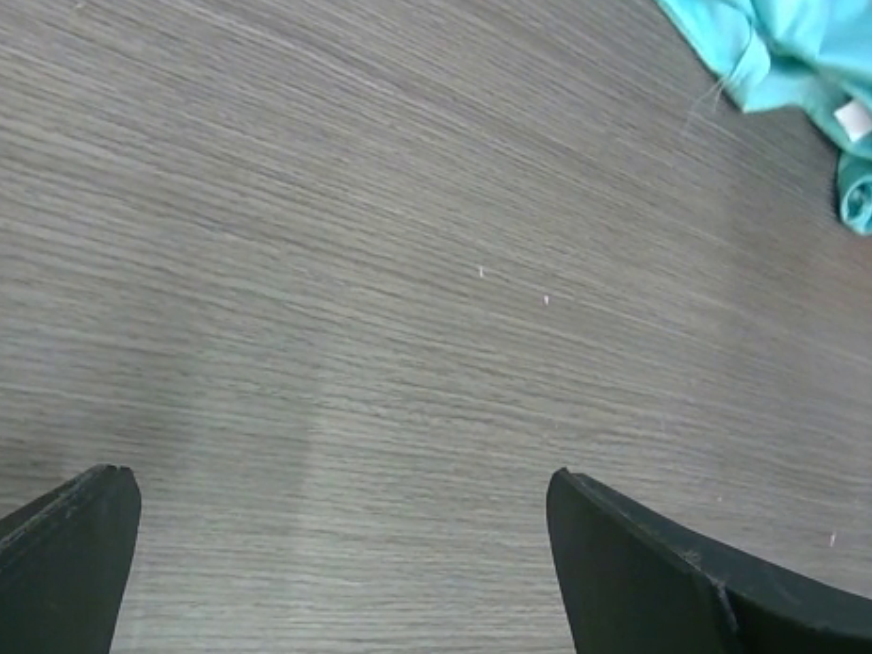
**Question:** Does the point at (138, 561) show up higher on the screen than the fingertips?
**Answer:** No.

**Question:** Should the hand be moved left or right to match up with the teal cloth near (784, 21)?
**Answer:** Right, judging by the image.

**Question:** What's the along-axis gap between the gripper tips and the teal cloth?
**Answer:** Something like 0.272 m.

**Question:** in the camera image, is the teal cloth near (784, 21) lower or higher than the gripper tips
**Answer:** The teal cloth near (784, 21) is higher in the camera image.

